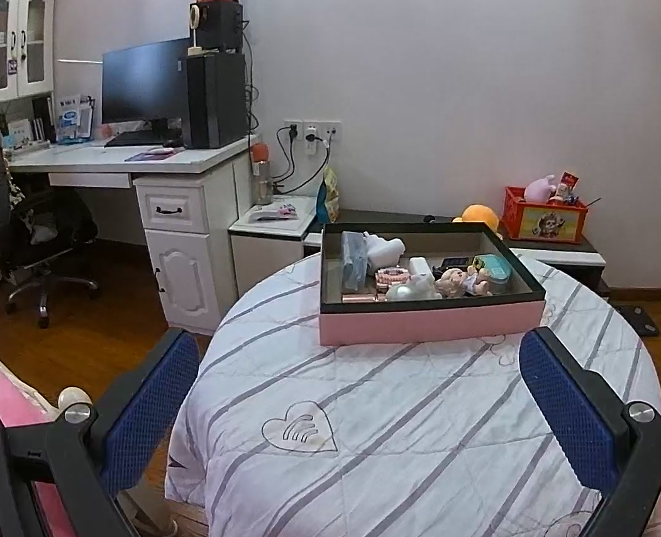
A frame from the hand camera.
[request] What's the distance to the spot at 660,403 from the camera position?
[reply] 1.0 feet
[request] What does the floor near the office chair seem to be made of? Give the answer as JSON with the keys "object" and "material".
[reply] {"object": "floor", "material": "wood or wood-look laminate"}
[request] Range to the office chair @ 38,232?
[reply] 4.7 feet
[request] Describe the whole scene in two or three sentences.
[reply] A gripper with blue pads faces a surface covered by a white quilted cloth with grey stripes, where an open pink and black box holds small toys and other items. Behind it, a white desk with a monitor and a black computer tower stands against a pale wall, with a dark office chair at the left. A red box of toys sits on a low unit at the right.
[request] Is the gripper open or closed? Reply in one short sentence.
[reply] The gripper is open.
